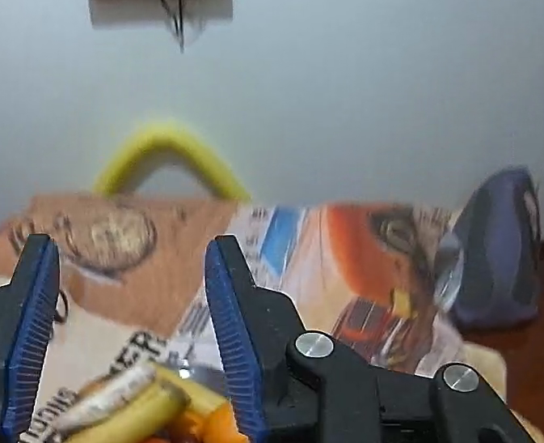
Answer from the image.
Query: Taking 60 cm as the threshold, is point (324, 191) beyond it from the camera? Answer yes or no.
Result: yes
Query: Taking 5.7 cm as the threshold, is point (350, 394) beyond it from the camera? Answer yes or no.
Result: yes
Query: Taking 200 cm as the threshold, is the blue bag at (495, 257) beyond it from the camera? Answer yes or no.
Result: no
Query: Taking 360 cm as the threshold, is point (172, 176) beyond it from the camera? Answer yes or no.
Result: no
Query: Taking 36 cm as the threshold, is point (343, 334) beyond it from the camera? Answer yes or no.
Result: yes
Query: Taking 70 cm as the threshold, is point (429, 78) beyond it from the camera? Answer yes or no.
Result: yes
